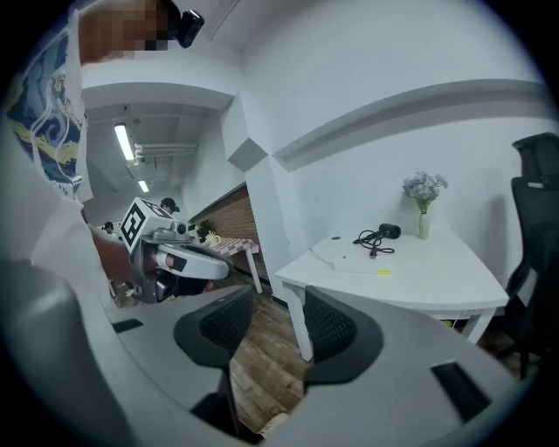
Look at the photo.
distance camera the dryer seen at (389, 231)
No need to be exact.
0.6 m
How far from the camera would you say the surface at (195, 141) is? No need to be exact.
2.7 m
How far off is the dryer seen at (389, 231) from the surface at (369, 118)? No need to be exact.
0.7 m
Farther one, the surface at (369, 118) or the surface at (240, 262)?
the surface at (240, 262)
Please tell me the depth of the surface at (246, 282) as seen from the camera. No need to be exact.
2.1 m
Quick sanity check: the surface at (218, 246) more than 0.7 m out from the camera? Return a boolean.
true
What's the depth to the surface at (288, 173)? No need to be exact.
1.2 m
